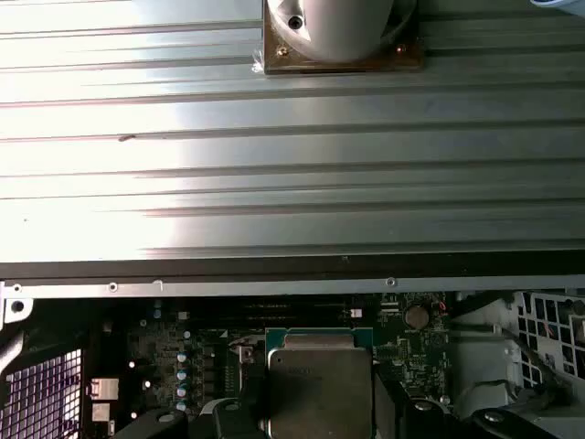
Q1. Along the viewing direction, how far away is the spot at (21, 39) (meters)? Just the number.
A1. 0.388

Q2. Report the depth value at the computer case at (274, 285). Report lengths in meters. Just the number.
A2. 0.178

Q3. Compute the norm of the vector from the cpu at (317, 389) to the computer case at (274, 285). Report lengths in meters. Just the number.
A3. 0.052

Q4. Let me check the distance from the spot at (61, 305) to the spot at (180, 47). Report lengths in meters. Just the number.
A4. 0.284

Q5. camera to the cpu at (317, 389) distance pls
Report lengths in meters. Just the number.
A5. 0.144

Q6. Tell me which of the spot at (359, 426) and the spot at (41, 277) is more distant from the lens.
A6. spot at (41, 277)

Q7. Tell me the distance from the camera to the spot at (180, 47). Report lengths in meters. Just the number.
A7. 0.378

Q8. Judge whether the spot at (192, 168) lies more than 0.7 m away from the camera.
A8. No.

